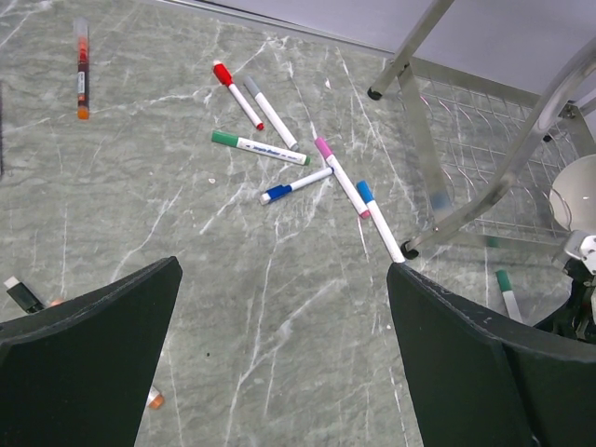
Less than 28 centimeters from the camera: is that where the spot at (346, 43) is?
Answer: No.
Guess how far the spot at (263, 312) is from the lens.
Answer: 36.5 centimeters.
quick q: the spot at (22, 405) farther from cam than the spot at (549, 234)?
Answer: No.
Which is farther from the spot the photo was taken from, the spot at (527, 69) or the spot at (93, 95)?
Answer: The spot at (527, 69).
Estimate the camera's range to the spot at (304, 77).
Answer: 53.2 centimeters.
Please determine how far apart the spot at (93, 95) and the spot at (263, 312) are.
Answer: 30.4 centimeters.
